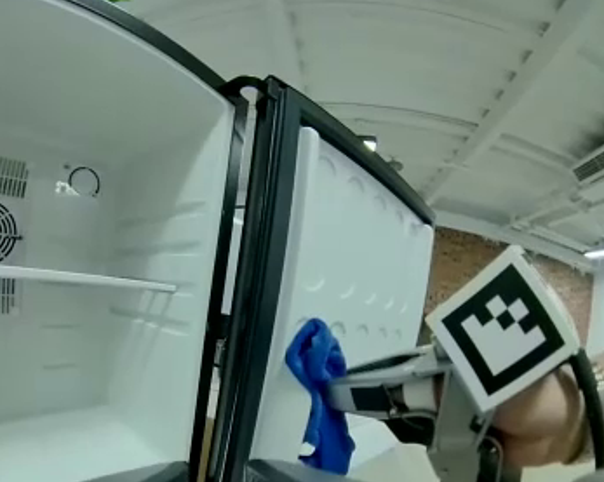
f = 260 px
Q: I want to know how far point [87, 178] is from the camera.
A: 30.0 cm
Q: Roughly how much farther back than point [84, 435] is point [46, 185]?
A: 6.2 cm
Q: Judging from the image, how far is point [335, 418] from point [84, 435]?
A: 30.7 cm
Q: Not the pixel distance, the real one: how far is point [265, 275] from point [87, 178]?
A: 29.8 cm
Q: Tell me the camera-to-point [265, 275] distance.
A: 22.8 cm
